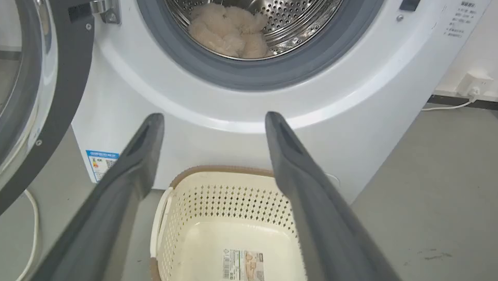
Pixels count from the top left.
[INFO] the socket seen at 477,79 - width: 12.5 centimetres
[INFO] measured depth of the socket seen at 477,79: 94.6 centimetres
